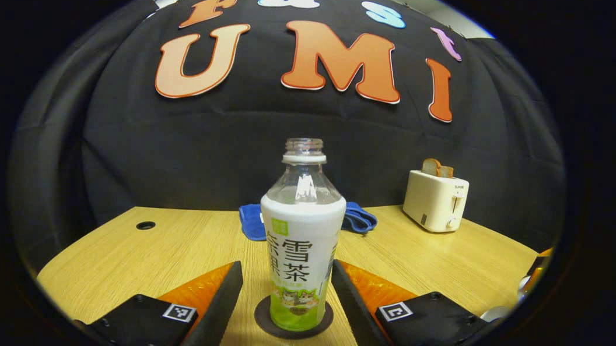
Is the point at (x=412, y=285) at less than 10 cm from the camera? No.
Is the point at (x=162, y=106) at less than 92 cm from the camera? Yes.
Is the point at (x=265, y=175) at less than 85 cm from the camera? Yes.
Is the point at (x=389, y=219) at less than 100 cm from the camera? Yes.
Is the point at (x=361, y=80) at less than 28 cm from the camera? No.
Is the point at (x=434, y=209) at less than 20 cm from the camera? No.
